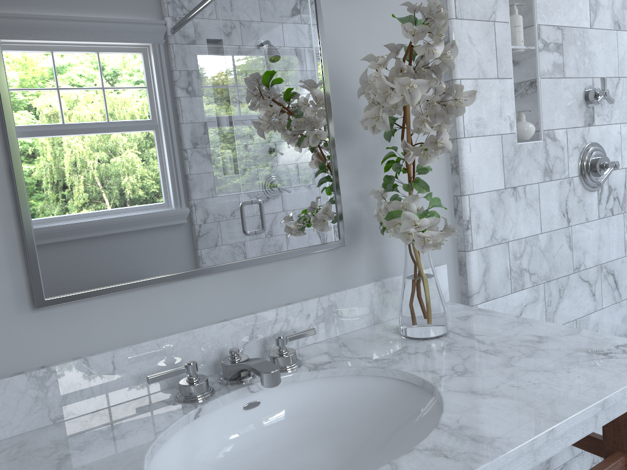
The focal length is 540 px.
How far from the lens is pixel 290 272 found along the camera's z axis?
130 cm

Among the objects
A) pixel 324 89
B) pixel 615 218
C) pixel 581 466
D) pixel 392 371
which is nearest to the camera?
pixel 392 371

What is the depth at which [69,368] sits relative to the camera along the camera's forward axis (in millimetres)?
1027

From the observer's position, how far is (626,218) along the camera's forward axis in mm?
3913

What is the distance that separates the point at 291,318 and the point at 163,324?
0.30 metres

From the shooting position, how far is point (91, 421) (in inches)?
39.9

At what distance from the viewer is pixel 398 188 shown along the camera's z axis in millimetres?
1464

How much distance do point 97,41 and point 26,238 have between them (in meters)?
0.39

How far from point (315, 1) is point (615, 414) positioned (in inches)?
41.2

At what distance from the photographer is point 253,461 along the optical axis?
1052mm

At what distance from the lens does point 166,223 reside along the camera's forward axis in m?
1.11

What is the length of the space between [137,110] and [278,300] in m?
0.52

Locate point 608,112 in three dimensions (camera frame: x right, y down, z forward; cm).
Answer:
(225, -93, 414)

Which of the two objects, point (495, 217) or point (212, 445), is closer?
point (212, 445)

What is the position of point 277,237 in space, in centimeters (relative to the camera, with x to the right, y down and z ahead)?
(-8, 0, 124)

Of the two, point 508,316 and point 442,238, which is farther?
point 508,316

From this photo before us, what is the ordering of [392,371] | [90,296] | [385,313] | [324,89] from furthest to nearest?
[385,313] → [324,89] → [392,371] → [90,296]

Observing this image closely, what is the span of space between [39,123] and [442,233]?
0.79 meters

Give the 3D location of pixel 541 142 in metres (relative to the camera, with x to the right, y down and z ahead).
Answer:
(1.78, -0.72, 4.24)

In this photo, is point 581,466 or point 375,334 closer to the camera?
point 375,334

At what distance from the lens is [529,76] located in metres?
4.44

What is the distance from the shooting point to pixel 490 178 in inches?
171

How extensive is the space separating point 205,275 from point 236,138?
0.30 metres
